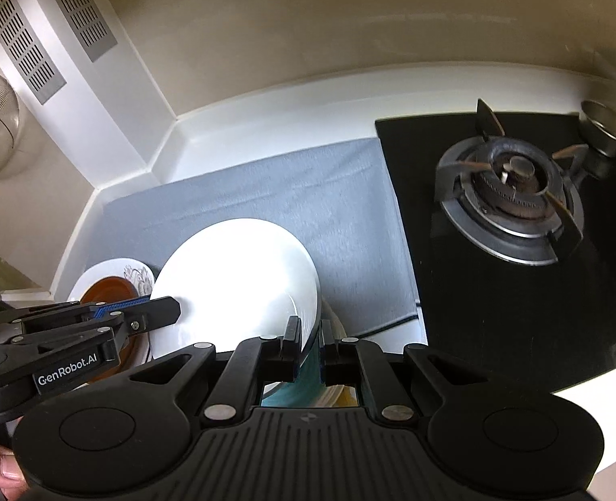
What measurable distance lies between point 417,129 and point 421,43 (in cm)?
16.6

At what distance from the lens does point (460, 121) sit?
393 mm

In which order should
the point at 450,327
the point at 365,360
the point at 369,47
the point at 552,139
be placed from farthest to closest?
the point at 369,47 > the point at 552,139 > the point at 450,327 > the point at 365,360

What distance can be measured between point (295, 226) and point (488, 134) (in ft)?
0.941

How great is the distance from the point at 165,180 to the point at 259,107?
21.1 cm

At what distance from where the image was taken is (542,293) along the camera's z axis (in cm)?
23.7

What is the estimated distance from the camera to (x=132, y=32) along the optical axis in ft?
1.155

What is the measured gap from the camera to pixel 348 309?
282 mm

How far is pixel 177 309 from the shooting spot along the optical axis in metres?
0.162

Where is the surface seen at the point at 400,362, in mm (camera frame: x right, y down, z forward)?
(27, 33, 82)

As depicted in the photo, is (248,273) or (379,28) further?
(379,28)

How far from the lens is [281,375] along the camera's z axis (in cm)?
8.9

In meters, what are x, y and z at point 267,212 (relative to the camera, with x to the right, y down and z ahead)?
(-0.051, -0.048, 0.377)

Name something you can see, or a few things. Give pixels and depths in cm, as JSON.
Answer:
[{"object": "grey mat", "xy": [313, 193], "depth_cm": 37.2}, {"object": "white floral plate", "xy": [123, 268], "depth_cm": 35.5}, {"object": "brown plate", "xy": [109, 290], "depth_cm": 35.4}, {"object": "black gas stove", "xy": [510, 193], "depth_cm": 26.3}]

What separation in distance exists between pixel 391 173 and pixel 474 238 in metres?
0.135

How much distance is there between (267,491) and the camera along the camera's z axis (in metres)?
0.037

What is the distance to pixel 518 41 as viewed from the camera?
340mm

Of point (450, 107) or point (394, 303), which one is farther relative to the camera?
point (450, 107)
